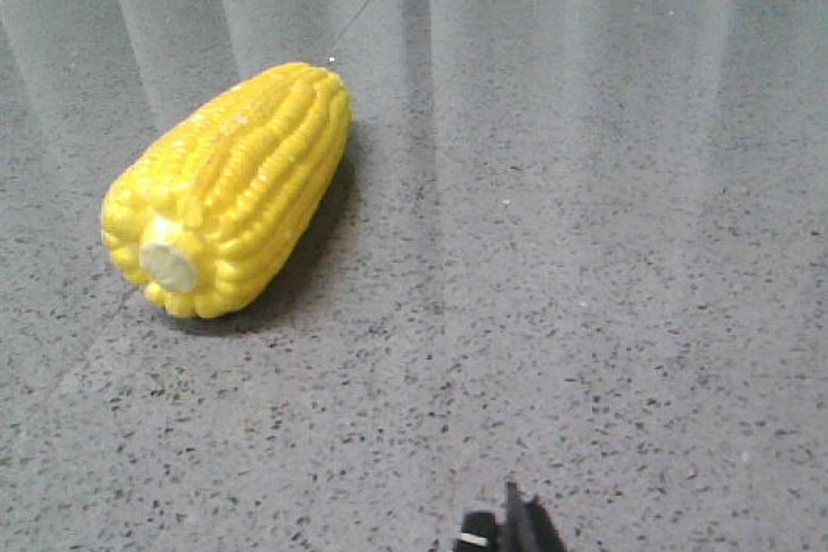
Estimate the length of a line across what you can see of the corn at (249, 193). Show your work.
Real size ≈ 5.1 cm
Opposite edges: (181, 123), (298, 244)
Apparent size = √((298 − 181)² + (244 − 123)²) = 168 px
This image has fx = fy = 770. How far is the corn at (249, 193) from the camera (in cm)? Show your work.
Depth = focal length × real size ÷ apparent size = 770 × 5.1 ÷ 168 = 23.4 cm
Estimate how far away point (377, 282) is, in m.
0.264
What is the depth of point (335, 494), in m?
0.186
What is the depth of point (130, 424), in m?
0.206
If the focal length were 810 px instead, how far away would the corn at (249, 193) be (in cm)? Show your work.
Depth = focal length × real size ÷ apparent size = 810 × 5.1 ÷ 168 = 24.6 cm
